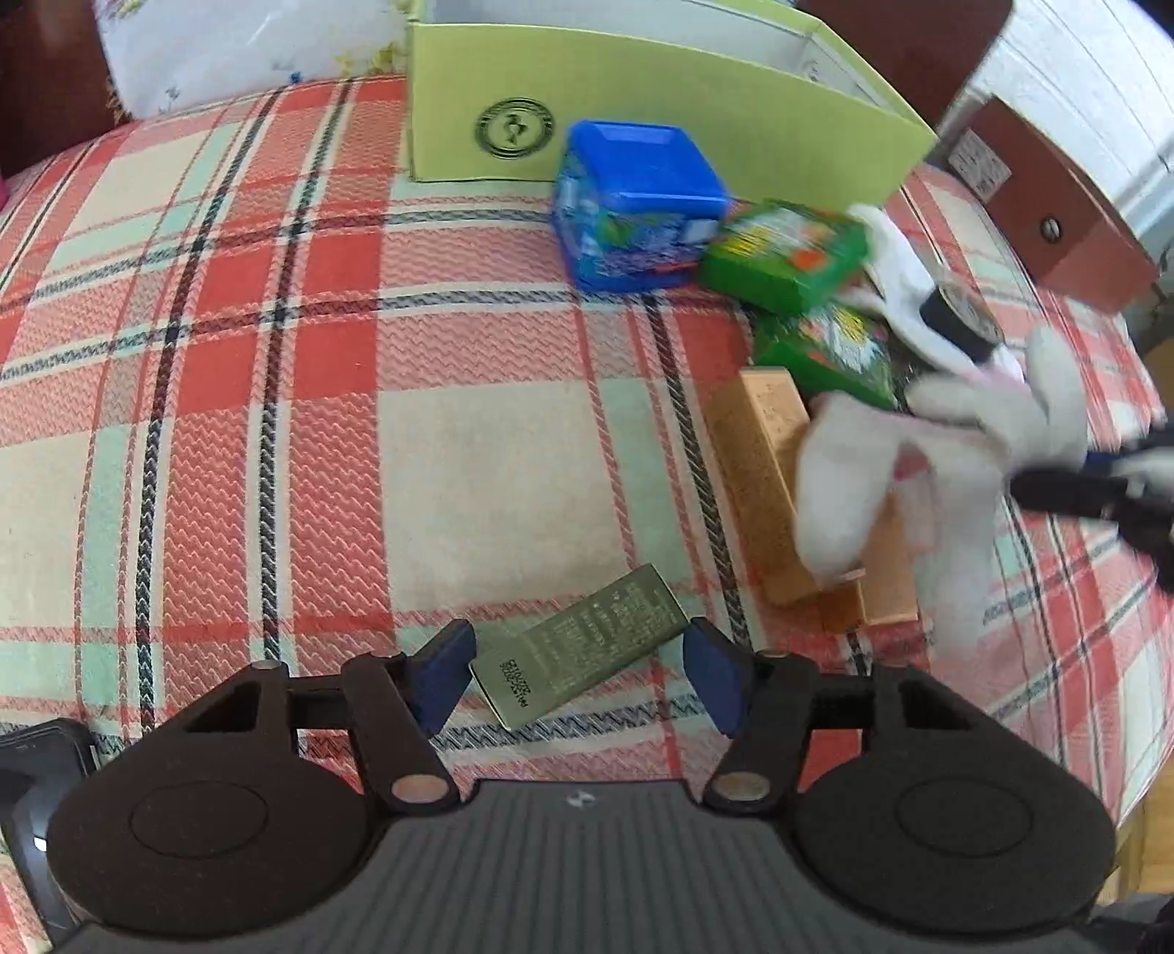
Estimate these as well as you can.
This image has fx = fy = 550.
The estimated length of the green packet at pixel (585, 643) is fifty-six millimetres.
Measured across, the green packet at pixel (585, 643) comes to twenty-one millimetres.
The picture puts the red checked cloth at a depth of one hundred seventy-five millimetres.
